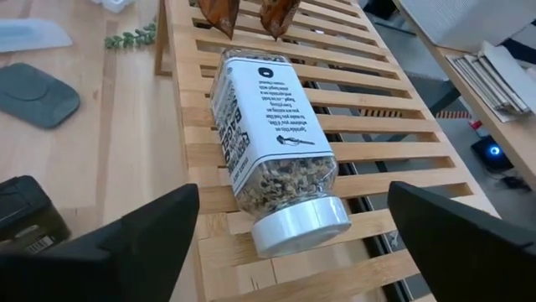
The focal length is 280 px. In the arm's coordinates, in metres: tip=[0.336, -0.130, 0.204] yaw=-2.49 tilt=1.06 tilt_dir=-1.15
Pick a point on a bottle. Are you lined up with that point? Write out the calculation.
Bottle: pixel (273, 166)
Spot straight below the gripper: (287, 204)
Gap right in the image ≈ -0.008 m
Gap up in the image ≈ 0.015 m
Image right, in the arm's axes = (cos(yaw), sin(yaw)) = (cos(-2.49), sin(-2.49)) = (-0.795, -0.606)
Image up, in the arm's axes = (-sin(yaw), cos(yaw)) = (0.606, -0.795)
Move = gap right × image right + gap up × image up = -0.008 × (-0.795, -0.606) + 0.015 × (0.606, -0.795) = (0.015, -0.007) m
New position = tip + move = (0.336, -0.130) + (0.015, -0.007) = (0.351, -0.137) m
Length of the move = √(0.015² + (-0.007)²) = 0.017 m
Lined up (within 0.02 m)? 0.017 < 0.02, so yes
